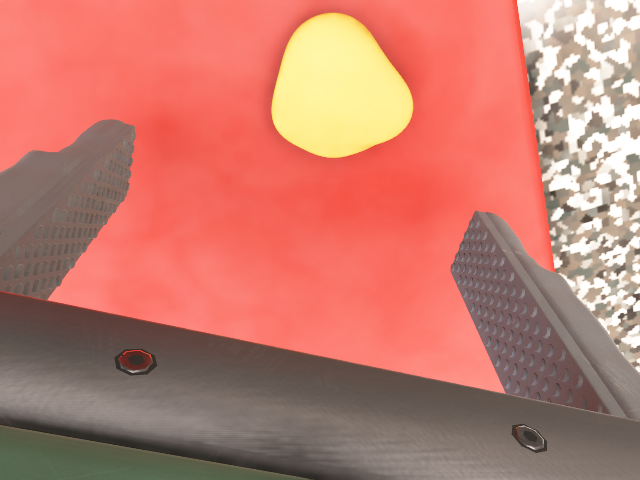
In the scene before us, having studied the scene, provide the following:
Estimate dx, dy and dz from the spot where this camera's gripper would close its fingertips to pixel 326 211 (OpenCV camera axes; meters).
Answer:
(0.008, 0.001, 0.045)

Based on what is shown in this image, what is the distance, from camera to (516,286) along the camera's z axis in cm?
14.8

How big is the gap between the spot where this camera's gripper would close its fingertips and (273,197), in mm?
45

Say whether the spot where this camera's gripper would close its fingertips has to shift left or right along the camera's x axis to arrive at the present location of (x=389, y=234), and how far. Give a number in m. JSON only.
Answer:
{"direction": "right", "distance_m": 0.034}

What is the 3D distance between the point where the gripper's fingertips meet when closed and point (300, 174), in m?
0.041

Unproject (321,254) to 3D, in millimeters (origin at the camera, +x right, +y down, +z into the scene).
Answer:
(1, 6, 239)

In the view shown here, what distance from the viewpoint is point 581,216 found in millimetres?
249

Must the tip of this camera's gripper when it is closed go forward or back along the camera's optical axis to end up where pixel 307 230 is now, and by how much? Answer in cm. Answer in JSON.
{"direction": "forward", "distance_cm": 4.9}

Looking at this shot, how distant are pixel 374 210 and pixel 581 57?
99 millimetres

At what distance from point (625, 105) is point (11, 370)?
0.782ft

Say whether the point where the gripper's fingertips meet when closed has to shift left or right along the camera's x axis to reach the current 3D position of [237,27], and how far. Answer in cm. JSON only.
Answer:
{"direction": "left", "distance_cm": 2.3}

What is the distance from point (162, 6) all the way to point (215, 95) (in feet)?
0.112

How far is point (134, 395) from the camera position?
62 mm

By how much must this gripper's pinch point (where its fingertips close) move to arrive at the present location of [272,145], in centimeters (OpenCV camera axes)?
(-1.3, -2.4, 3.3)

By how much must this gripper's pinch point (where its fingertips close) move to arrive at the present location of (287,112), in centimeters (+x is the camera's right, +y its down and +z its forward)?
(-0.6, -3.3, 1.5)

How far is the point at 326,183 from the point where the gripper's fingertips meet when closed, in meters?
0.042

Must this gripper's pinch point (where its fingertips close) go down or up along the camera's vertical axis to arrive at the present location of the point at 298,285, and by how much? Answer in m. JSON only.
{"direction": "down", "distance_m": 0.032}

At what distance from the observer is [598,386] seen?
110 mm

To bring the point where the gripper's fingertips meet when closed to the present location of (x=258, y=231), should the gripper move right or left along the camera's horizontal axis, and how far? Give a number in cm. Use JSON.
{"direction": "left", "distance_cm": 2.0}

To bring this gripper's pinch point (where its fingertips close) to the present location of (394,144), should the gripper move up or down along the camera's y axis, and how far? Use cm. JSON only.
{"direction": "up", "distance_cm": 2.5}
